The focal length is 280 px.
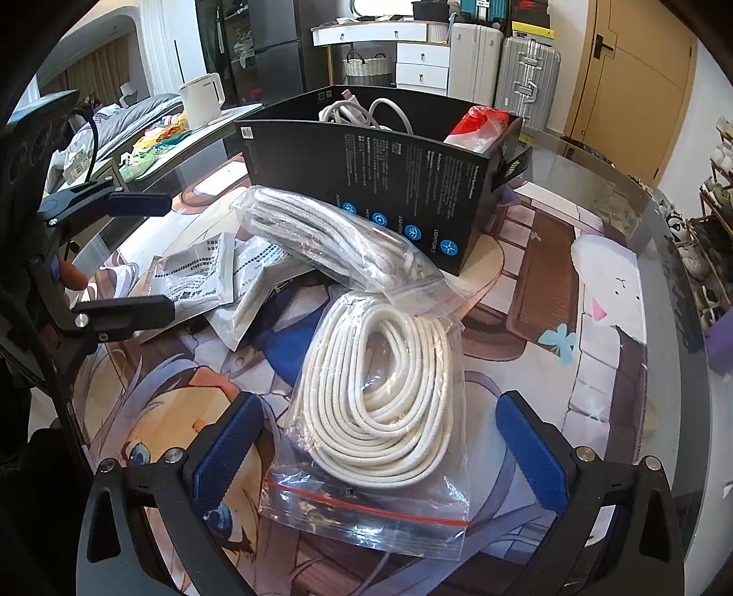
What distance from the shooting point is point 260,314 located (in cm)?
14.2

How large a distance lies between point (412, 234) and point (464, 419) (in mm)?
98

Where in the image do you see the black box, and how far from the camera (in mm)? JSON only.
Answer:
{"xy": [380, 183], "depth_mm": 133}

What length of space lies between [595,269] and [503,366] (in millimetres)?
125

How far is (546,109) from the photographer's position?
107.1cm

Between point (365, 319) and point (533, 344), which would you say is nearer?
point (365, 319)

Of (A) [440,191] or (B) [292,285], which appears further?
(B) [292,285]

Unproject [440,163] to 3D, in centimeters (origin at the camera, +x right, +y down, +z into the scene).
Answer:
(2.6, -6.7, 10.7)

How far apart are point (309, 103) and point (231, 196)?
11.0 cm

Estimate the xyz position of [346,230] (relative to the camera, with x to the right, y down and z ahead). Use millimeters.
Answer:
(-13, -33, 102)

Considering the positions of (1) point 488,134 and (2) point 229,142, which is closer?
(1) point 488,134

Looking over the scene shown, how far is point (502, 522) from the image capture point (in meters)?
0.085

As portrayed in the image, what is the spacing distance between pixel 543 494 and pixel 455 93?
6.333 ft

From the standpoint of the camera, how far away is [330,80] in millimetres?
1592

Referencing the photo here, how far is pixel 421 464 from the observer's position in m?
0.089

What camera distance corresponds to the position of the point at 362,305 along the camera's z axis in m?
0.113

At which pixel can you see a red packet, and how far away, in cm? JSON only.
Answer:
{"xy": [478, 121], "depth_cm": 12.4}

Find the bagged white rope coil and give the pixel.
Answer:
(380,389)

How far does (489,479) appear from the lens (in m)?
0.096

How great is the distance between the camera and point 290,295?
0.486 ft

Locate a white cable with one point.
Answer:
(361, 113)
